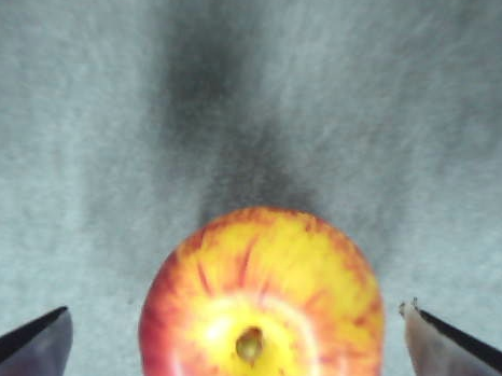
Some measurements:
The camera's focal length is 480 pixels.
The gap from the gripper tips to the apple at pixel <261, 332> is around 0.01 metres.
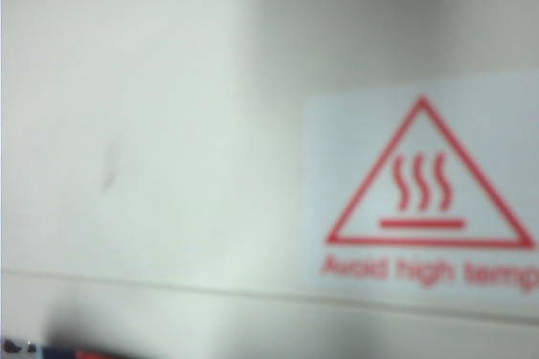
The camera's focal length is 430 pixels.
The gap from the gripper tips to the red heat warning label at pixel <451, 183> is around 0.08 metres.
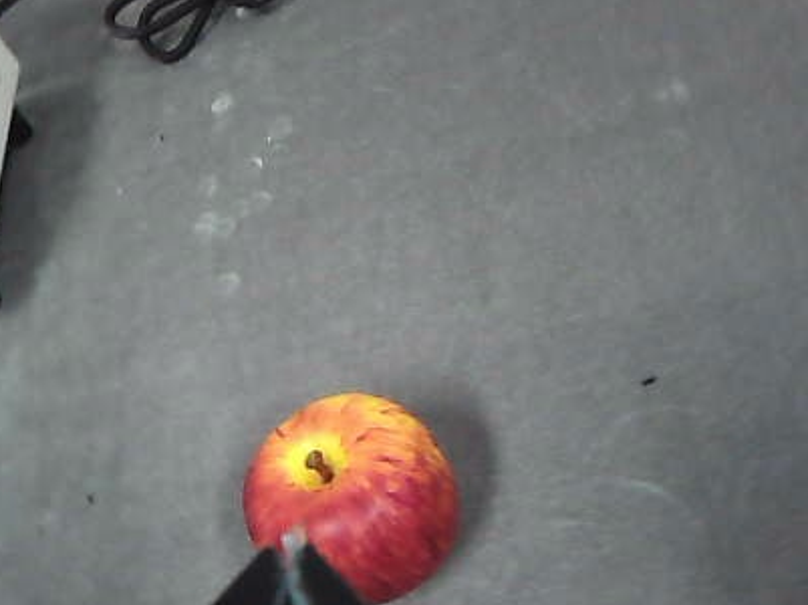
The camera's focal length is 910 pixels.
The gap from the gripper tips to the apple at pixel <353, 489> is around 0.17 metres.
